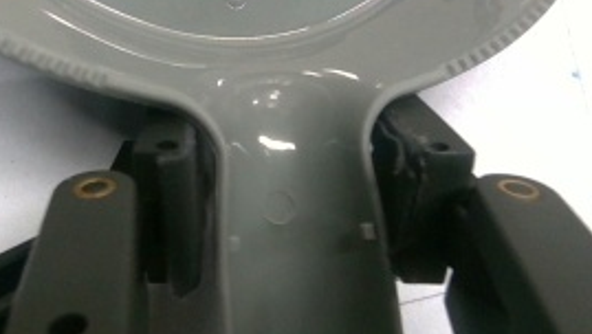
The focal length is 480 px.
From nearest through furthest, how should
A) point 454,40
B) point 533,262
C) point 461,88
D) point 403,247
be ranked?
point 533,262 → point 403,247 → point 454,40 → point 461,88

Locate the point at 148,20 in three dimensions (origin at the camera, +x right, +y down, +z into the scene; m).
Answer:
(-0.033, -0.033, 0.104)

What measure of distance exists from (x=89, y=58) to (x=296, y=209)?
47mm

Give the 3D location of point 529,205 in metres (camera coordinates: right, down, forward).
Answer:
(0.035, 0.006, 0.076)

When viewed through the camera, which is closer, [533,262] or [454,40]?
[533,262]

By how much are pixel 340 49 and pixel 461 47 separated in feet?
0.083

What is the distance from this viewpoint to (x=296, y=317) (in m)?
0.082

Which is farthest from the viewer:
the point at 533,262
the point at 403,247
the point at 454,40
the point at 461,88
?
the point at 461,88

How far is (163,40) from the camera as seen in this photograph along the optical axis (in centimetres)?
10.3

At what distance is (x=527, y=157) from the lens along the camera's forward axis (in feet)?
0.434

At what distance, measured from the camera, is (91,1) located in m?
0.100

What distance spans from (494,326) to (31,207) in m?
0.088

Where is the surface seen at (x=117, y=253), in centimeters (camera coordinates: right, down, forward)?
(-2.3, 1.1, 6.1)

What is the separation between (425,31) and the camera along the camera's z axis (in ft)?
0.361

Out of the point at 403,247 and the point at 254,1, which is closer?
the point at 403,247

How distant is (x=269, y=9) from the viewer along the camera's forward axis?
0.111 metres

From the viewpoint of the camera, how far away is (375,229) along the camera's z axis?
87mm

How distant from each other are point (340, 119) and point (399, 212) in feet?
0.074

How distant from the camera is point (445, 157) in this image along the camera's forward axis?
0.260 ft

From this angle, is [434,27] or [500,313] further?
[434,27]

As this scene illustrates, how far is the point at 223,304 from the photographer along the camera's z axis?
82 millimetres

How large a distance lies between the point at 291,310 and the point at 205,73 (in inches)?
1.99
